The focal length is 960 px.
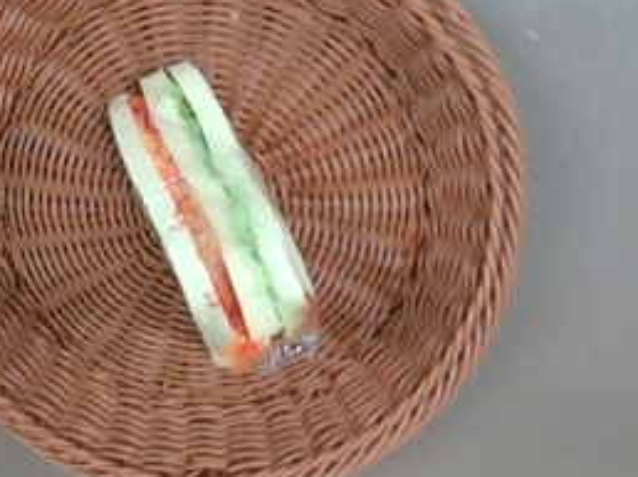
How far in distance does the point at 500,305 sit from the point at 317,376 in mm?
106

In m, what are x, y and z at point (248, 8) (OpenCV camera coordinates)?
(-0.035, -0.111, 0.470)

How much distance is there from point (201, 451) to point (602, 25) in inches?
11.34

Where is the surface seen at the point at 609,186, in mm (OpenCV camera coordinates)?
(144, -25, 507)

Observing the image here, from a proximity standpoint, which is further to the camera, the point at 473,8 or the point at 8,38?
the point at 473,8

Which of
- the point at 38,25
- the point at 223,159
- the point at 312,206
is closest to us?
the point at 223,159

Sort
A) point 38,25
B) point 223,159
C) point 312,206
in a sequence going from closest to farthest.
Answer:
point 223,159, point 38,25, point 312,206

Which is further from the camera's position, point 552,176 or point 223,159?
point 552,176

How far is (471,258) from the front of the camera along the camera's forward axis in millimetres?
465

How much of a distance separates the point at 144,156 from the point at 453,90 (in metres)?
0.143

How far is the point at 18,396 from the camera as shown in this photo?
1.546 feet

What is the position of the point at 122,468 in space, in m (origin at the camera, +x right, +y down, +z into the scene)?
(-0.100, 0.117, 0.473)

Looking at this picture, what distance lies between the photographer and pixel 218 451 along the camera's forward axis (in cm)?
49.0

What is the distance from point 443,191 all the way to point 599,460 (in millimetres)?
180

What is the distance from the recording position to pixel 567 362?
0.527 m

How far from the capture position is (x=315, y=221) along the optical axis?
488 mm

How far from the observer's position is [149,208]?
419 millimetres

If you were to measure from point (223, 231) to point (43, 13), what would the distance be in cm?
14.6

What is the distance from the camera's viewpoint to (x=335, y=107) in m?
0.479

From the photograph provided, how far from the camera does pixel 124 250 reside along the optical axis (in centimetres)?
49.1

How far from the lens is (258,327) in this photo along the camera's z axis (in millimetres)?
384

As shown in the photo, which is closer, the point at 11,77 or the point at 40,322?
the point at 11,77
